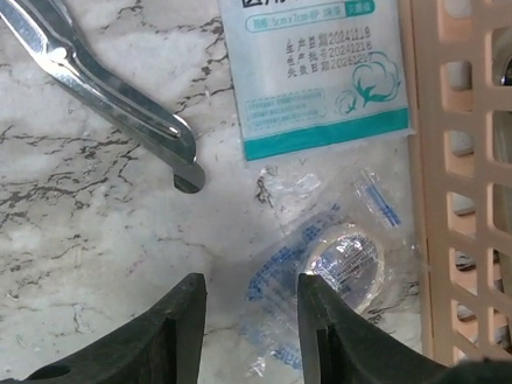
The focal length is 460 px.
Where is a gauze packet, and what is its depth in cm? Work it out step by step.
Position in the image: (323, 49)
Endpoints: (228, 53), (399, 22)
Apparent span = sqrt((399 - 228)^2 + (53 - 22)^2) = 174 px
Actual span ≈ 5.8 cm
Depth = focal length * actual span / apparent span = 460 * 5.8 / 174 = 15.3 cm
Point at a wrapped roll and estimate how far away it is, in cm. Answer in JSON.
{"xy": [346, 257], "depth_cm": 17.3}
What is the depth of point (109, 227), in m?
0.150
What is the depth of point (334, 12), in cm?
14.6
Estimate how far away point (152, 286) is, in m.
0.160
